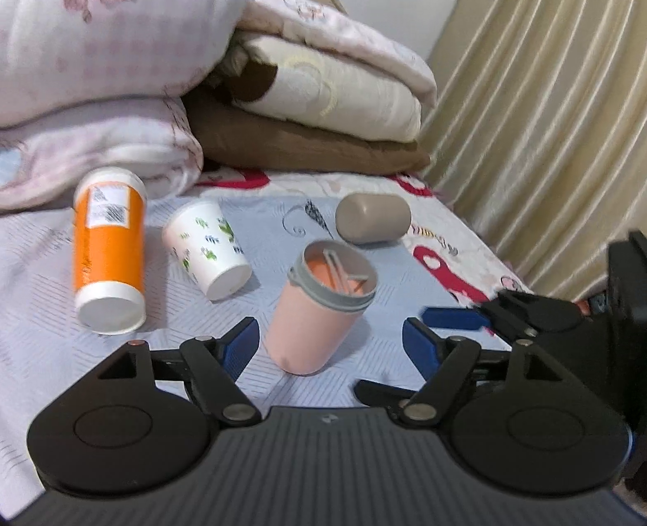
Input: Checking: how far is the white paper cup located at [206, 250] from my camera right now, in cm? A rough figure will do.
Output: I'd say 27 cm.
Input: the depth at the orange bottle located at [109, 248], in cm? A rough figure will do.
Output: Close to 20 cm.
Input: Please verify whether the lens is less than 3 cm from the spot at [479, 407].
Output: No.
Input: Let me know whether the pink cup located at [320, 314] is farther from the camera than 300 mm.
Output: No.
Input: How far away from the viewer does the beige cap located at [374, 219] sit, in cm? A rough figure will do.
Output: Its depth is about 43 cm.
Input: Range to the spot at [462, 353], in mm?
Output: Close to 89 mm.
